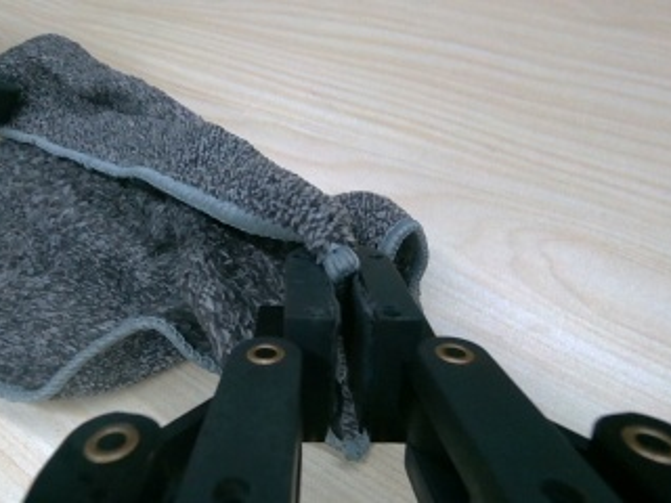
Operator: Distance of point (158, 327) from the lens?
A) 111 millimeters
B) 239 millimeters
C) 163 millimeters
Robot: C) 163 millimeters
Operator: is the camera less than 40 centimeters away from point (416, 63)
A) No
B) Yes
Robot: B) Yes
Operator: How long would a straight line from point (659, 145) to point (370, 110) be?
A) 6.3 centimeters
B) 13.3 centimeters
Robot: B) 13.3 centimeters
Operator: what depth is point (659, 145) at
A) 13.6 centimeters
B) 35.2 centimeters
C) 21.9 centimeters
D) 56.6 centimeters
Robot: C) 21.9 centimeters
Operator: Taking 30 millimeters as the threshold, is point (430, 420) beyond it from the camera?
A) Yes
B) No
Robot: A) Yes
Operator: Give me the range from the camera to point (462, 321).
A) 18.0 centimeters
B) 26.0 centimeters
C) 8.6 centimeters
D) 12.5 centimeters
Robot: A) 18.0 centimeters
